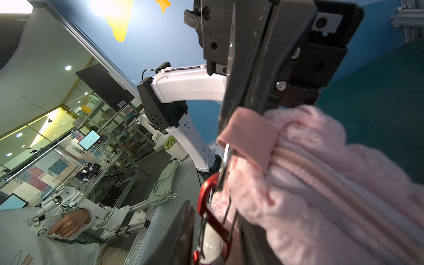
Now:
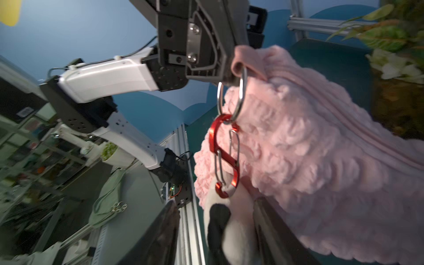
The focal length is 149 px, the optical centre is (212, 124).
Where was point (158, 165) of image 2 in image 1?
[207, 170]
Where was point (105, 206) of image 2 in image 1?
[161, 189]
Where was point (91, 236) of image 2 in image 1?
[148, 210]
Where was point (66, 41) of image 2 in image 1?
[151, 52]
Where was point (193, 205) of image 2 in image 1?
hidden
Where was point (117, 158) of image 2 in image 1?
[175, 150]
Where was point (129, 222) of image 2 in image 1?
[176, 210]
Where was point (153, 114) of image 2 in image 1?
[209, 116]
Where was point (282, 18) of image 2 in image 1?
[383, 13]
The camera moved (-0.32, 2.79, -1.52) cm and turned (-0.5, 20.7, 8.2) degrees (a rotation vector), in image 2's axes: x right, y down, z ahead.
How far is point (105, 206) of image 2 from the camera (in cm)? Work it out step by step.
Same point in image 1: (161, 189)
Lens distortion: small, but non-square pixels can throw off triangulation
Depth by eye ≈ 72.2 cm
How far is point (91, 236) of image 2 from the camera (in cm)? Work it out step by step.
Same point in image 1: (148, 210)
Lens distortion: small, but non-square pixels can throw off triangulation
Depth by eye ≈ 69.8 cm
